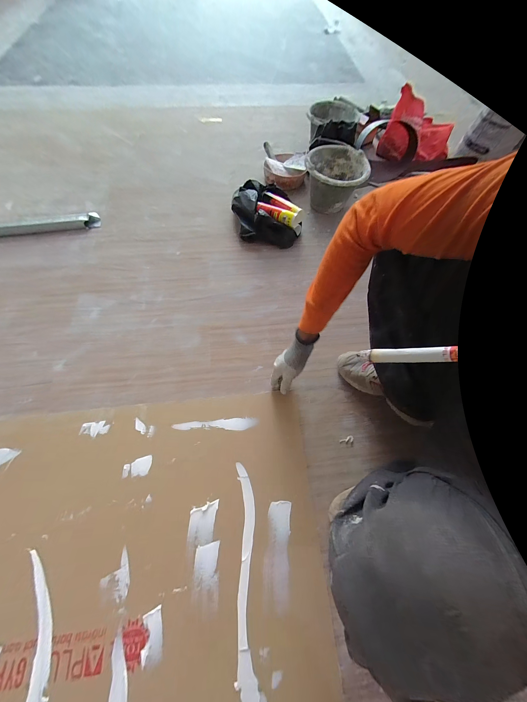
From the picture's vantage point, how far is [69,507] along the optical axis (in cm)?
55.7

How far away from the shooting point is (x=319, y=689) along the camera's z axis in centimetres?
46.1

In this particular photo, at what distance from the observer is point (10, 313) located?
77.8 cm

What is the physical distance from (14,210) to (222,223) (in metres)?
0.904

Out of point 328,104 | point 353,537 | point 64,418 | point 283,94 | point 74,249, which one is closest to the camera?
point 353,537

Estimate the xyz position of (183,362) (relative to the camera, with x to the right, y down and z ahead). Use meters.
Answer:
(-0.252, 0.037, 0.732)

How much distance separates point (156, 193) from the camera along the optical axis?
41.65 inches

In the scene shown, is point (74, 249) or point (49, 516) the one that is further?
point (74, 249)

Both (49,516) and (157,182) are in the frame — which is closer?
(49,516)

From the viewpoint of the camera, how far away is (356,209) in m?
0.385

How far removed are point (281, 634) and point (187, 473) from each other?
15.01 inches

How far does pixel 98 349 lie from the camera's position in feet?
2.415

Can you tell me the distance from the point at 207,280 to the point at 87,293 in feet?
1.403

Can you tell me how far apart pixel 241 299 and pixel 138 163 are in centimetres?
99.6

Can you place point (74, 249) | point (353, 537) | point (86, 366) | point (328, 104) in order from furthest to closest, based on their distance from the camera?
point (328, 104) → point (74, 249) → point (86, 366) → point (353, 537)

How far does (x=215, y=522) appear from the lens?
55.3 centimetres

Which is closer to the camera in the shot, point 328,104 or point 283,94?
point 328,104

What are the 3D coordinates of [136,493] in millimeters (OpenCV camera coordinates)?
(-316, 356, 578)

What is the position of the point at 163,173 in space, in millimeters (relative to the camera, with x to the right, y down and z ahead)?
(-487, -869, 1134)

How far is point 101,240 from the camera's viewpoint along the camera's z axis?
94.2 centimetres

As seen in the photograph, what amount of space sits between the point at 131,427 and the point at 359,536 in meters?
0.628

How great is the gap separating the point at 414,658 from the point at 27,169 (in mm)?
1951

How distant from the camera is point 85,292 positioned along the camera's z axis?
2.725ft
